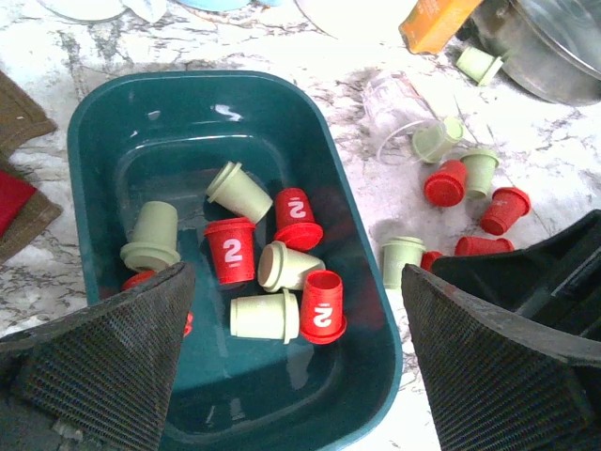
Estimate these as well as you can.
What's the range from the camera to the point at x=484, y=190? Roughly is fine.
roughly 14 in
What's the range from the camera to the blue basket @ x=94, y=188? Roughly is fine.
roughly 9 in
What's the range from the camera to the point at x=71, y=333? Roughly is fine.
roughly 3 in
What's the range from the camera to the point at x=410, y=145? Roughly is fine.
roughly 14 in
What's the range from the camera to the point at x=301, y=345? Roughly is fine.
roughly 10 in
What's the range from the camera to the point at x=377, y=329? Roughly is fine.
roughly 9 in
